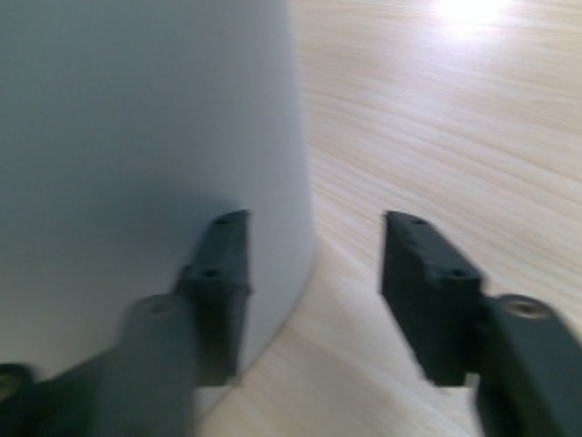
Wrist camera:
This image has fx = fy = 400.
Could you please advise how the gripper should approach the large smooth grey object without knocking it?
Slowly, keeping the fingers clear of its side.

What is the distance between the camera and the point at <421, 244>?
0.084 metres

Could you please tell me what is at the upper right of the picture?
A light surface with wood grain.

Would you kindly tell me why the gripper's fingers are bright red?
They aren't red; they're black or dark grey.

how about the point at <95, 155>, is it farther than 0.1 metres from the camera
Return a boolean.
False

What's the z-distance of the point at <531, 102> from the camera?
0.242 metres

